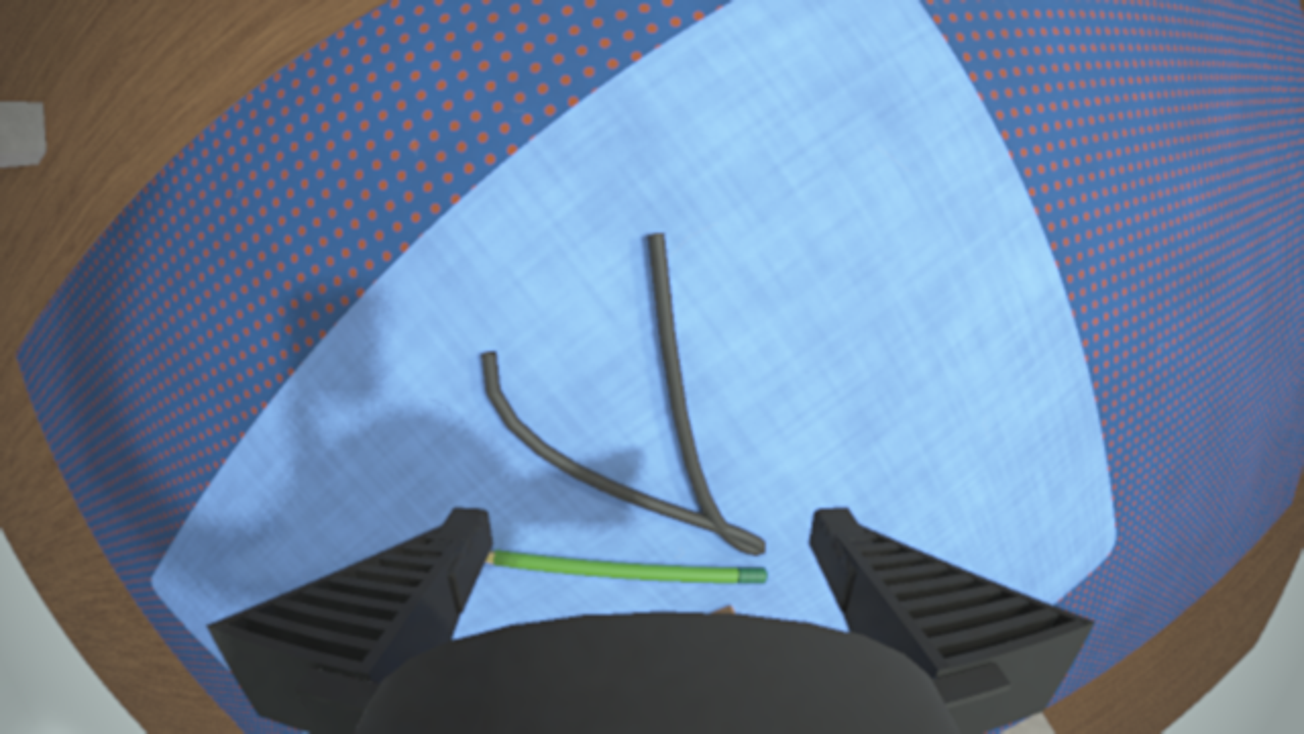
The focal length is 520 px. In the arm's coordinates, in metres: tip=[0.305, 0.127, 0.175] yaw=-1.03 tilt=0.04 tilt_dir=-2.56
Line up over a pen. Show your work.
Pen: at (626, 569)
Going straight down, the gripper lands at: (648, 390)
Gap right in the picture ≈ -0.010 m
Gap up in the picture ≈ -0.087 m
Picture right, in the arm's axes = (cos(yaw), sin(yaw)) = (cos(-1.03), sin(-1.03)) = (0.515, -0.857)
Picture up, in the arm's axes = (-sin(yaw), cos(yaw)) = (0.857, 0.515)
Move = gap right * picture right + gap up * picture up = -0.010 * (0.515, -0.857) + (-0.087) * (0.857, 0.515) = (-0.080, -0.036) m
New position = tip + move = (0.305, 0.127) + (-0.080, -0.036) = (0.225, 0.091) m
Length of the move = sqrt((-0.080)^2 + (-0.036)^2) = 0.088 m
Lined up to begin with (within 0.02 m)? 0.088 >= 0.02, so no
